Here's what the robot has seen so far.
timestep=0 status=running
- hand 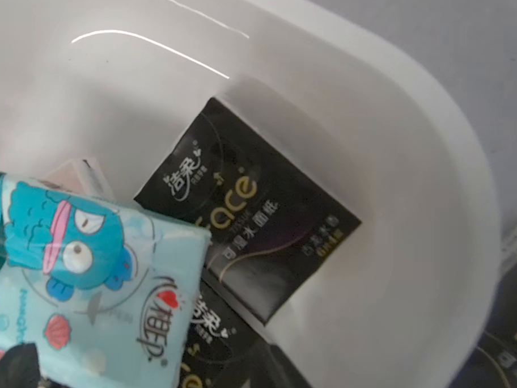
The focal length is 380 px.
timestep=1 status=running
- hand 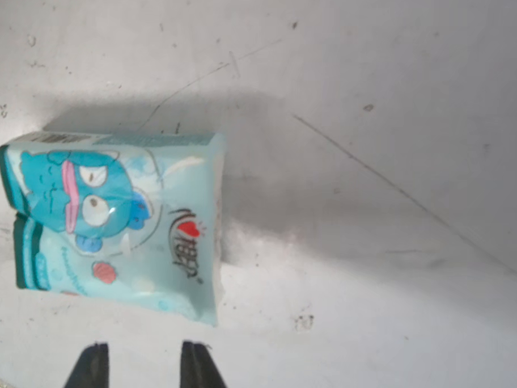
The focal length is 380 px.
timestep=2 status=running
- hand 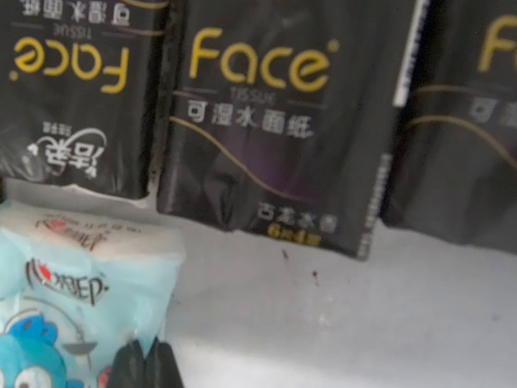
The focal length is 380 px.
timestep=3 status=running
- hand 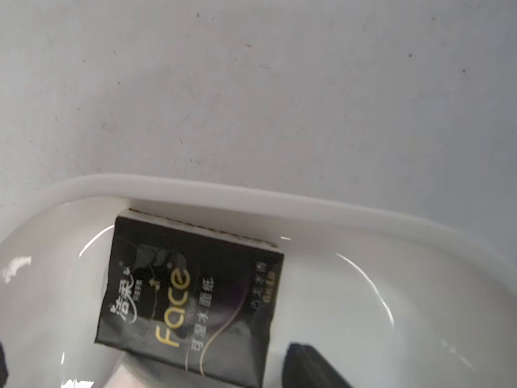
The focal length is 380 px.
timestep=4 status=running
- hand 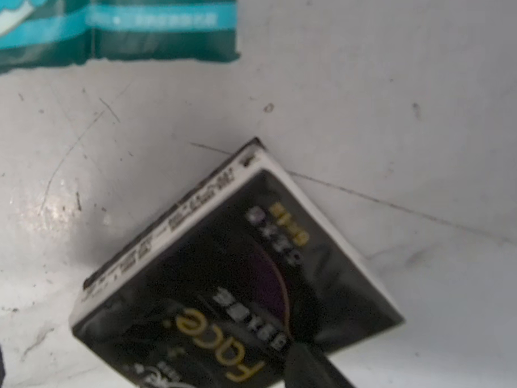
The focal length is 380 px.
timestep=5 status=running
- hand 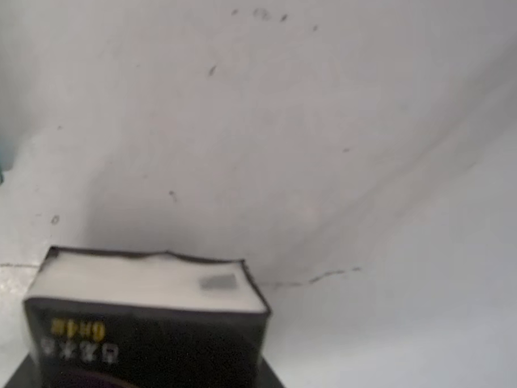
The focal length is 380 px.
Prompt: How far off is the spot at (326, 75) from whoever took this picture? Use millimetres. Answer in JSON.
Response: {"estimate_mm": 97}

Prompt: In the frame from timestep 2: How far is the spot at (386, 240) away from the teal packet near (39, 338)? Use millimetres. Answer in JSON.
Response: {"estimate_mm": 90}

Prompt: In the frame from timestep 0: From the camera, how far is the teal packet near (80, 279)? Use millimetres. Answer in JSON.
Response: {"estimate_mm": 99}

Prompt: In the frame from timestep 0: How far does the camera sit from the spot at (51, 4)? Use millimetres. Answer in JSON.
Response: {"estimate_mm": 126}

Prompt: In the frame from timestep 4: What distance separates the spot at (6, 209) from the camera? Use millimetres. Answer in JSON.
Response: {"estimate_mm": 103}

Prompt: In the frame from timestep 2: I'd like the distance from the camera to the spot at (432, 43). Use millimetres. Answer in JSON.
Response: {"estimate_mm": 82}

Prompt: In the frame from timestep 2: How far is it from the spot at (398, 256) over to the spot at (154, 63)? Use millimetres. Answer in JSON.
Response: {"estimate_mm": 78}

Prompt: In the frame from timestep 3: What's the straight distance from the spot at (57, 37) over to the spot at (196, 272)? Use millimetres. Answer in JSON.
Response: {"estimate_mm": 111}

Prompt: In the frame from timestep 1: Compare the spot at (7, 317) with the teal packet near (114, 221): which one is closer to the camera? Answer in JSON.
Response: {"estimate": "teal packet near (114, 221)"}

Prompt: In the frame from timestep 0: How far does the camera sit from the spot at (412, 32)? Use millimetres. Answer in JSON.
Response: {"estimate_mm": 151}

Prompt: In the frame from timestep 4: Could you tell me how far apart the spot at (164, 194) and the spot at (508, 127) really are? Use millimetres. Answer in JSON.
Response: {"estimate_mm": 81}

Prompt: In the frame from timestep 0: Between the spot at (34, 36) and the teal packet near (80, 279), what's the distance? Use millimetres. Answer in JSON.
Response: {"estimate_mm": 93}

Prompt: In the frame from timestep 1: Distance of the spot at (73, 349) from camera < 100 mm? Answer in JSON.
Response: {"estimate": false}

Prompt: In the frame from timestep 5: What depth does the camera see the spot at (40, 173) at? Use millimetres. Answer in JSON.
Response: {"estimate_mm": 86}

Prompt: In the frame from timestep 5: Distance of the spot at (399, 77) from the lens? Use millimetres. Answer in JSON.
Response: {"estimate_mm": 102}

